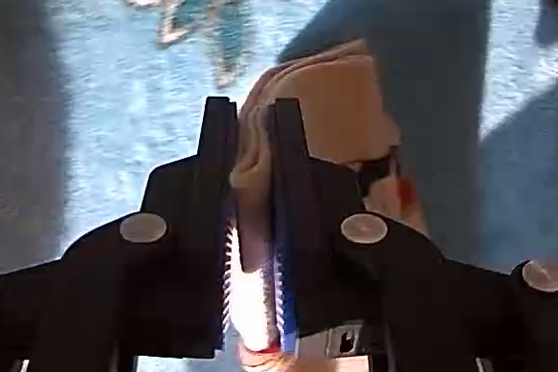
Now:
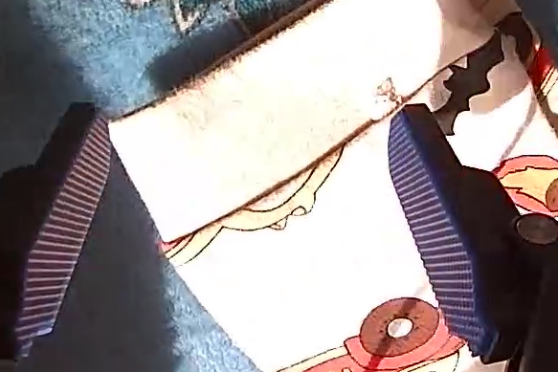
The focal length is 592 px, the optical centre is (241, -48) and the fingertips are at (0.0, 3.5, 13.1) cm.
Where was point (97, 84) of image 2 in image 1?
[68, 61]
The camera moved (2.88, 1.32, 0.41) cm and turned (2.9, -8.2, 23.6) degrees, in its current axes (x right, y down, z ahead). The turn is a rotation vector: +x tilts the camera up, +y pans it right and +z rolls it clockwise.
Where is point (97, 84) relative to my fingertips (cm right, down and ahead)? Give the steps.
Same point in image 1: (68, 61)
Lens distortion: small
Without the rotation = (68, 61) rotated by (-2.9, 8.2, -23.6) degrees = (216, 131)
Disparity in x = 216 − 97 = 119 px
Pixels from centre = 216 − 241 = -25 px
Depth = (focal length × move right − pixels from centre × move ahead) ÷ disparity = (592 × 2.88 − (-25) × 0.41) ÷ 119 = (1704.96 − (-10.25)) ÷ 119 = 1715.21 ÷ 119 = 14.4 cm
Right of the camera ≈ -3.7 cm
Down from the camera ≈ 3.3 cm
Offset = (right, down, depth) − fingertips = (-3.7, 3.3, 14.4) − (0.0, 3.5, 13.1) = (-3.7, -0.2, 1.3) cm
Between the fingers? maybe
